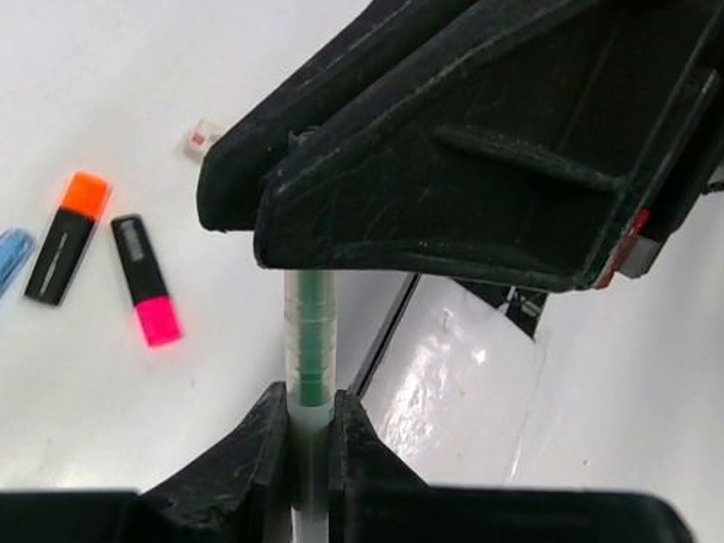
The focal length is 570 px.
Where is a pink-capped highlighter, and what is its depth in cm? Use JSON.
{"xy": [152, 301], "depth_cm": 42.0}
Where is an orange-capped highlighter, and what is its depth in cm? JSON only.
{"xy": [62, 251], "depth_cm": 41.1}
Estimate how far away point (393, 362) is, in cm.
48.5
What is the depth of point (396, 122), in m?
0.092
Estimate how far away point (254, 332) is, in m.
0.456
